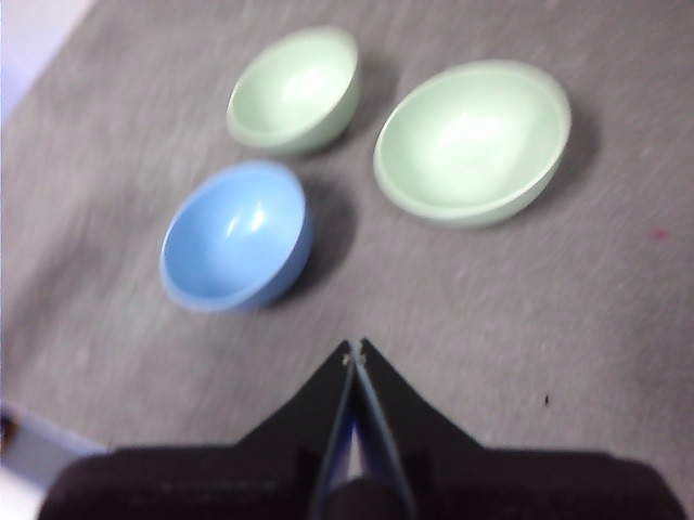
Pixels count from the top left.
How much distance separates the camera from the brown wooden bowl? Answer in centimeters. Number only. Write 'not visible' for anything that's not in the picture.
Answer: not visible
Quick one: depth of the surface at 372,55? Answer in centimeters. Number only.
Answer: 52.5
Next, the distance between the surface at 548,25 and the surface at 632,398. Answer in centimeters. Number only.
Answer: 33.4
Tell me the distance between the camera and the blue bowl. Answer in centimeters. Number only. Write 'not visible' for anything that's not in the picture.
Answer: 46.2
